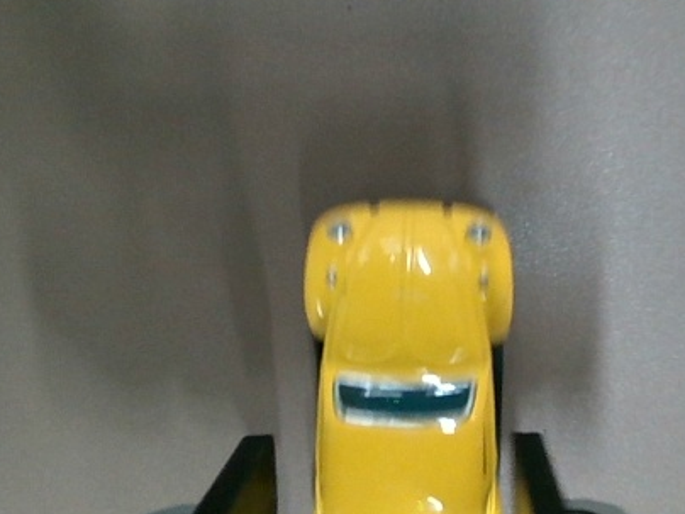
Q: What's the distance to the yellow beetle car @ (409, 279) from the camera position in inches?
A: ~5.2 inches.
Q: The gripper should point straight at the yellow beetle car. How far must it move in each in-plane direction in inches?
A: 0.2 inches to the right, 2.0 inches up.
